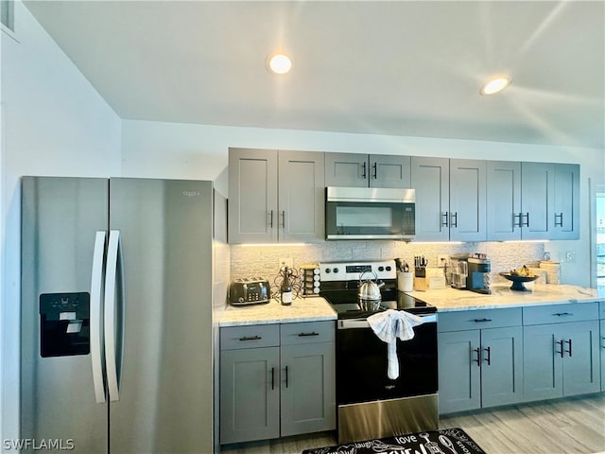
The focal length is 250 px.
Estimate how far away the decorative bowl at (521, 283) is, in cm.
249.8
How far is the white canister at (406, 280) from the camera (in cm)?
241.6
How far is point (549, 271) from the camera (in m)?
2.732
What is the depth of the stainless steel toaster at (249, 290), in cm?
206.6
